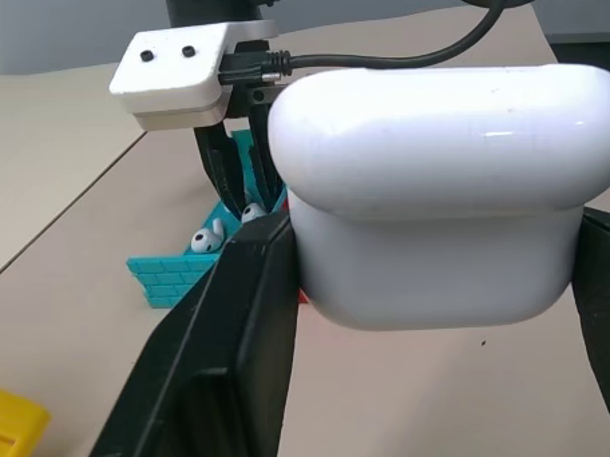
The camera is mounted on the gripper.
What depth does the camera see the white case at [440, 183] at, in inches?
2.8 inches
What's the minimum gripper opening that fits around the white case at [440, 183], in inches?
1.8 inches
